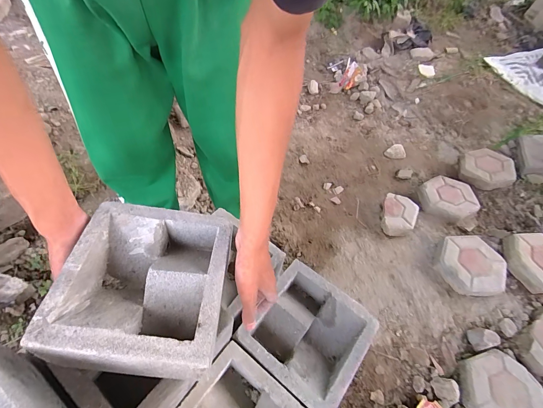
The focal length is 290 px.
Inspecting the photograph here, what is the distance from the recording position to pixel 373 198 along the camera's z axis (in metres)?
1.229

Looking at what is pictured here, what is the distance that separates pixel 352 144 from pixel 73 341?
1.322m

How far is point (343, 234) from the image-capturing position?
1100 millimetres

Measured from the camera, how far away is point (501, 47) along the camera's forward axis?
172.5 centimetres

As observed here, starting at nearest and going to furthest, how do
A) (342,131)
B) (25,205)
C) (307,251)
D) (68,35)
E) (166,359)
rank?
(166,359)
(25,205)
(68,35)
(307,251)
(342,131)

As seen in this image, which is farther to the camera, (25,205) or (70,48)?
(70,48)

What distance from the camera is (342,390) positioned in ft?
1.553

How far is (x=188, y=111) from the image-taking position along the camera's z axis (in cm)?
56.7

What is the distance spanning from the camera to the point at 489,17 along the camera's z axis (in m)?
1.797

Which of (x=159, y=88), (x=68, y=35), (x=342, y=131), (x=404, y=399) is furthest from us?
(x=342, y=131)

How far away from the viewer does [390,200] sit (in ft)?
3.757

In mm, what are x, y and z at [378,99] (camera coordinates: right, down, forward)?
(557, -552, 1532)

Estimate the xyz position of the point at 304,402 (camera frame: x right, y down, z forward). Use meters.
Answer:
(0.051, 0.308, 0.454)

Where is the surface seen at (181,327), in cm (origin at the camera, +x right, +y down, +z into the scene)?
(-11.5, 15.6, 36.1)

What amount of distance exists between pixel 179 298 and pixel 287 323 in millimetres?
249

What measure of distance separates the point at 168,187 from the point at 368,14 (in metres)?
1.582

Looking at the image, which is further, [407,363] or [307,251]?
[307,251]

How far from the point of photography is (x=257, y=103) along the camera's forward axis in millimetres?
330

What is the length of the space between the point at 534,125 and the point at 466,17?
0.854 metres

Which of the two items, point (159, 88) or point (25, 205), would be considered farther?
point (159, 88)

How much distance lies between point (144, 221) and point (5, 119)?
0.192 meters

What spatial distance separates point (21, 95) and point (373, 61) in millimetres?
1751

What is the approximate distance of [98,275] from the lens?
1.255 ft
